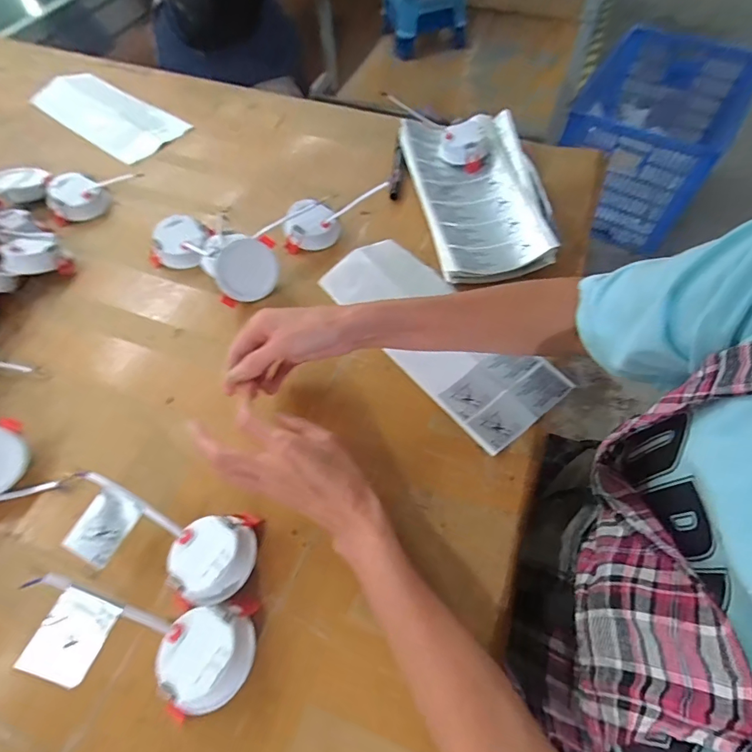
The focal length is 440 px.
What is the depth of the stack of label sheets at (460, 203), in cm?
60.0
